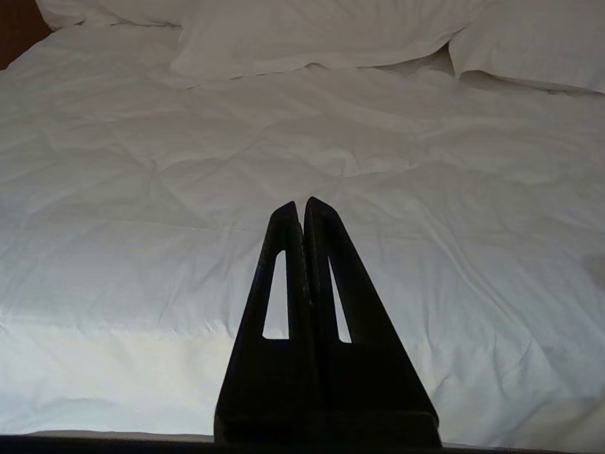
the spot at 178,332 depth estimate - 0.467 m
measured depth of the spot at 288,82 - 0.890 m
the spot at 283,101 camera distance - 0.827 m
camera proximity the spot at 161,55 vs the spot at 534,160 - the spot at 534,160
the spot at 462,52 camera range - 0.874 m
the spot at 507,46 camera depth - 0.825 m
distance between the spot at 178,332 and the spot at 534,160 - 0.613 m
